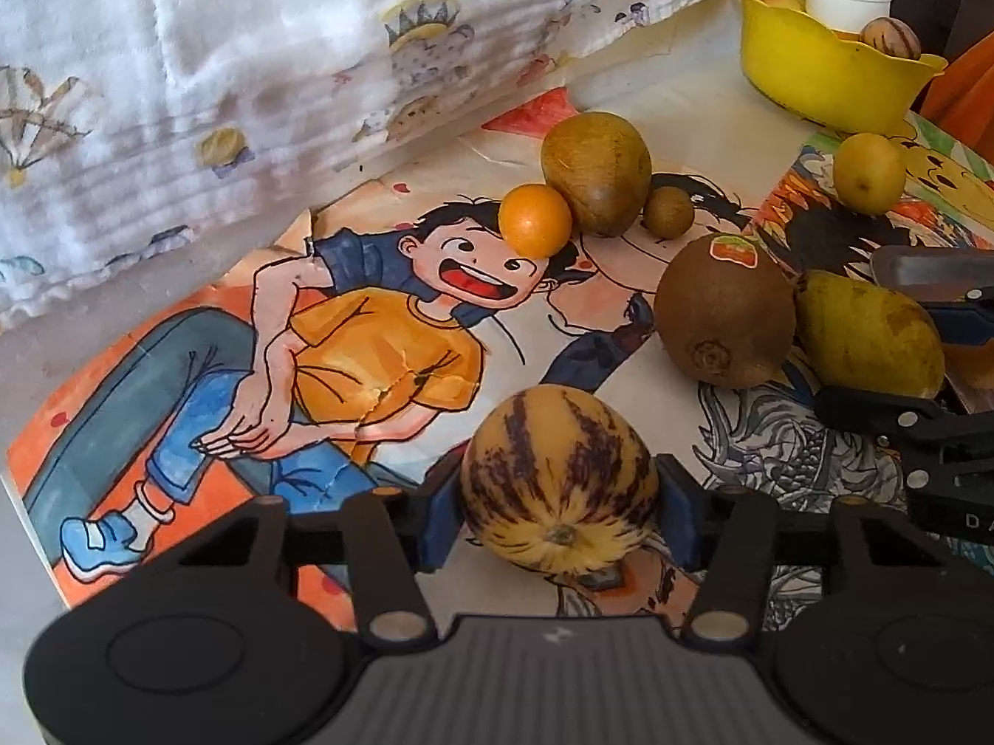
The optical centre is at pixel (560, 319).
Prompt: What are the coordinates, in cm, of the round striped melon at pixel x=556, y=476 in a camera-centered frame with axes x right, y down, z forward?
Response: (-0.1, 3.2, 12.1)

